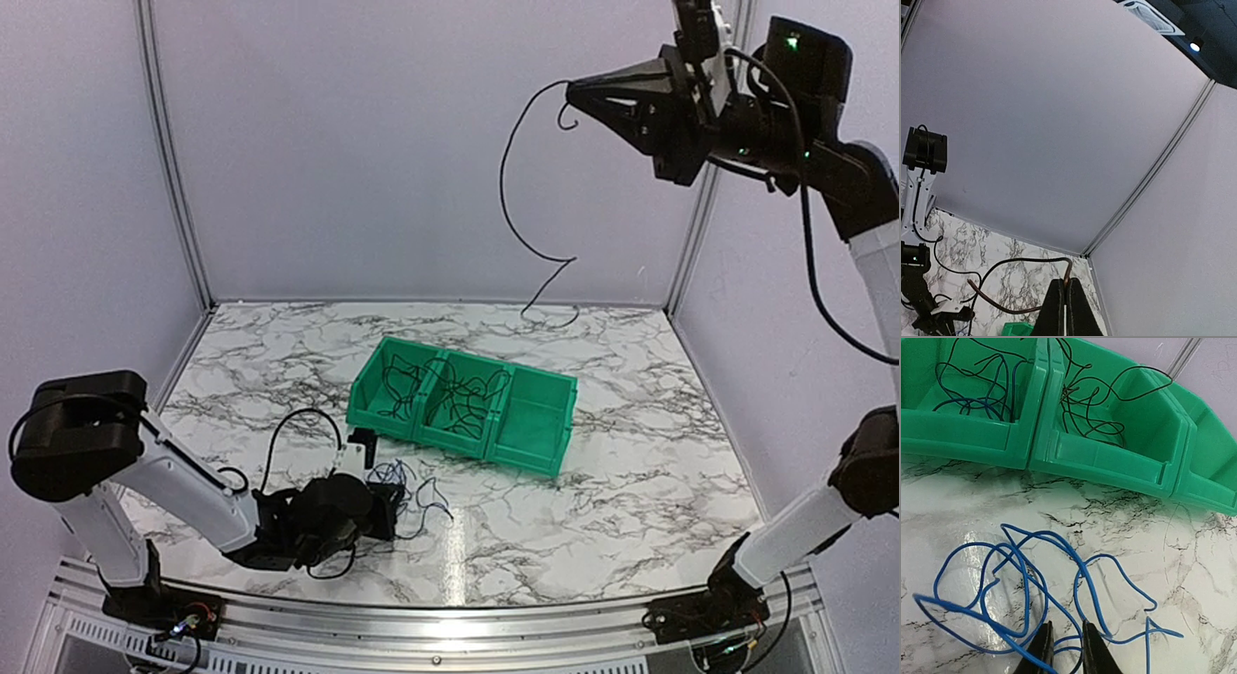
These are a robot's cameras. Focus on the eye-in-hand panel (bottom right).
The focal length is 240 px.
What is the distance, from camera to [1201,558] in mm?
203

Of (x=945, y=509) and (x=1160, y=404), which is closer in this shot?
(x=945, y=509)

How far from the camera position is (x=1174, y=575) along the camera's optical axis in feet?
0.584

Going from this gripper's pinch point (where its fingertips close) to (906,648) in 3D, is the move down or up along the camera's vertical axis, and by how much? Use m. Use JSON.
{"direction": "down", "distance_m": 0.018}

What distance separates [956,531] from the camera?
135mm

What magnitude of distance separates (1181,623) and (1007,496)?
0.163 m

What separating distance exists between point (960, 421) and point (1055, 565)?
0.357ft

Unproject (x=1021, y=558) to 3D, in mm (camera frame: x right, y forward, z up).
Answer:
(-29, 142, -32)

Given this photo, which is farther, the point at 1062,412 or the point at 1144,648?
the point at 1062,412

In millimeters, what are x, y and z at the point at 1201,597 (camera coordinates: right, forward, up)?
(117, 175, -80)

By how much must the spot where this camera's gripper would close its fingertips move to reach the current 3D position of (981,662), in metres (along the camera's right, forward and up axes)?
(-0.045, 0.006, -0.026)

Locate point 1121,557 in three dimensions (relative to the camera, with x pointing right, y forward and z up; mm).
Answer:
(39, 170, -38)

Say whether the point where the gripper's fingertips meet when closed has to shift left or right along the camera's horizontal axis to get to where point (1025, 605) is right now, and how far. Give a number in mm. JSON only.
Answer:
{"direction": "left", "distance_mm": 25}

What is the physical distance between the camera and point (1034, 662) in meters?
0.062

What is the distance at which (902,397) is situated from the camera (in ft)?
0.466

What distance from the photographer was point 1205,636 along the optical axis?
0.153 m

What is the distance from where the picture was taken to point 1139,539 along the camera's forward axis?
0.612 feet

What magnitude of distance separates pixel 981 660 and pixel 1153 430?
220mm

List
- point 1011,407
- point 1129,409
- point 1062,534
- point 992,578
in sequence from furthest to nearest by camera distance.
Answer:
point 1129,409 → point 1011,407 → point 1062,534 → point 992,578

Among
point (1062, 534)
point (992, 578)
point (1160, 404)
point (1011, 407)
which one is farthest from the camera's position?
point (1011, 407)

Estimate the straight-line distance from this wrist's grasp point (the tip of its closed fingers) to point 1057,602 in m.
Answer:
0.042

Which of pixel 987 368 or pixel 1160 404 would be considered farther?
pixel 987 368

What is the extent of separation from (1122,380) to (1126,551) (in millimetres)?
211

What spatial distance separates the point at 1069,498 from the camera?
185mm

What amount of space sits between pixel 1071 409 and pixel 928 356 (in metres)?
0.169

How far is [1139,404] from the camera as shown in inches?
9.01

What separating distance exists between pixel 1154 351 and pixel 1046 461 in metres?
0.688
